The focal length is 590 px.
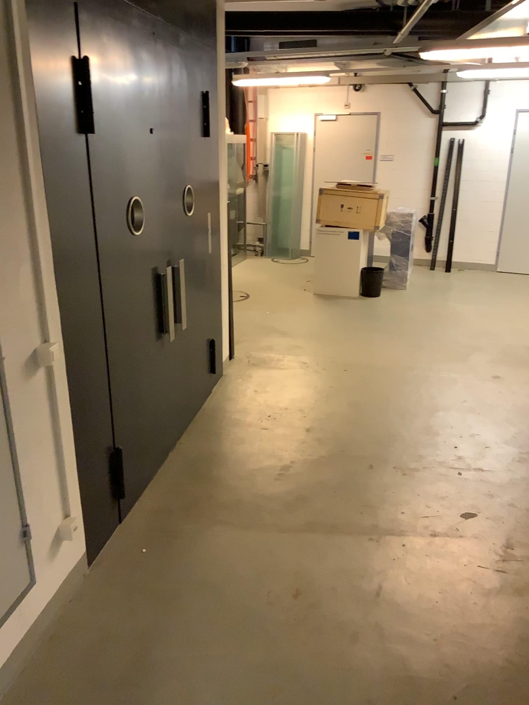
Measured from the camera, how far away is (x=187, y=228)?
3.94 meters

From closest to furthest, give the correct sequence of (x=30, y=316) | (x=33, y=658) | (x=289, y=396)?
(x=30, y=316) < (x=33, y=658) < (x=289, y=396)

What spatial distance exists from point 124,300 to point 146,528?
118 centimetres

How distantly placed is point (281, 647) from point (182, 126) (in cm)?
298

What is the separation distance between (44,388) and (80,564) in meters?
0.93

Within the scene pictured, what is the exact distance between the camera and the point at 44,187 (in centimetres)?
217

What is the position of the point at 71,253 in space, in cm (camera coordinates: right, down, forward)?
(-79, -37, 241)

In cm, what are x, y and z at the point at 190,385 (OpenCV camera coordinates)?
(-53, 30, 426)

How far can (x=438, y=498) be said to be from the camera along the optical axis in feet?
10.9

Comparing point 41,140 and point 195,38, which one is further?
point 195,38

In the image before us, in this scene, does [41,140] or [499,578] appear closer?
[41,140]

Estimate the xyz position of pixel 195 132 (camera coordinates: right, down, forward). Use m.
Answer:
(-0.45, -1.42, 3.91)

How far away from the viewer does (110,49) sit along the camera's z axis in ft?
8.48

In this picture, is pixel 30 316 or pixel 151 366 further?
pixel 151 366

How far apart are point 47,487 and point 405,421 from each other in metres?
2.69

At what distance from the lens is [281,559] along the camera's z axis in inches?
111

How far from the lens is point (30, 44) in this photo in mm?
2033

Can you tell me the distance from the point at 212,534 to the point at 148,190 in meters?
1.86

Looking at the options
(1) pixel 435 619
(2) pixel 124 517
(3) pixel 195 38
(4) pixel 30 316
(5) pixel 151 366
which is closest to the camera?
(4) pixel 30 316

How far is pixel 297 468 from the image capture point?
11.9 feet

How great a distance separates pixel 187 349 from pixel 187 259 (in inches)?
24.8

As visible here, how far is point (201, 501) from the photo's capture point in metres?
3.28

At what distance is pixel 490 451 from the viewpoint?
3.82m
